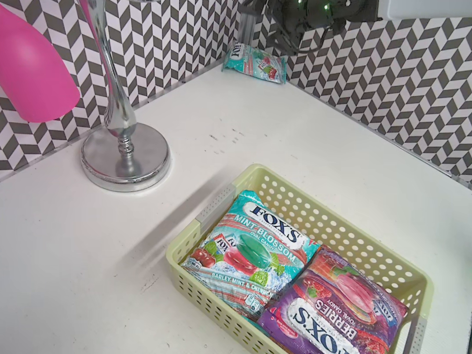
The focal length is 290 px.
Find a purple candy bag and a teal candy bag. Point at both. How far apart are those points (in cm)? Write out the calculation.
Purple candy bag: pixel (336, 319), depth ≈ 34.3 cm
Teal candy bag: pixel (254, 62), depth ≈ 70.9 cm
Offset in the image plane ≈ 45.0 cm
Depth offset = 70.9 - 34.3 = 36.6 cm
Distance = √(offset in the image plane² + depth offset²) = √(45.0² + 36.6²) = 58.0 cm
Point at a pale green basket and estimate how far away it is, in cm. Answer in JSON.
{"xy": [386, 268], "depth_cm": 41.7}
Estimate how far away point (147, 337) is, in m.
0.366
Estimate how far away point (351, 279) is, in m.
0.383
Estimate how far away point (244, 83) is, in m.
0.725
